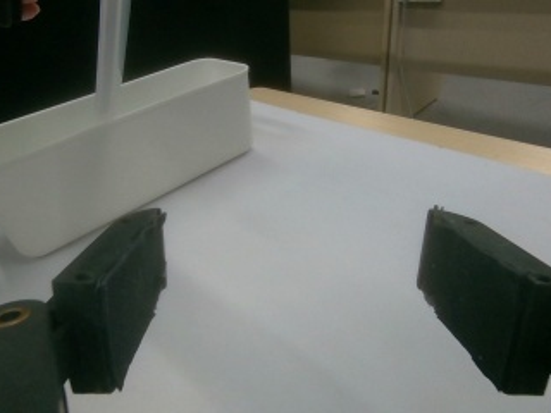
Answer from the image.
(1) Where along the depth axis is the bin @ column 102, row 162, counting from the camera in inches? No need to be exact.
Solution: 12
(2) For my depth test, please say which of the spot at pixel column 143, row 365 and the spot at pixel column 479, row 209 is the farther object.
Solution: spot at pixel column 479, row 209
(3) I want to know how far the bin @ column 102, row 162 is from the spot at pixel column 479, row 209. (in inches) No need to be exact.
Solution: 13
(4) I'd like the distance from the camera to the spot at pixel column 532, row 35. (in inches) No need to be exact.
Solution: 53
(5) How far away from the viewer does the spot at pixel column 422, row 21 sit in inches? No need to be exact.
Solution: 60
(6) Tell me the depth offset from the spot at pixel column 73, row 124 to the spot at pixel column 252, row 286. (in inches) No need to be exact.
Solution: -4
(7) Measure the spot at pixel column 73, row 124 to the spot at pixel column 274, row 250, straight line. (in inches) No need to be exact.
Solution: 10
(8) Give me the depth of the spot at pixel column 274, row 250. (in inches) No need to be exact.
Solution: 12
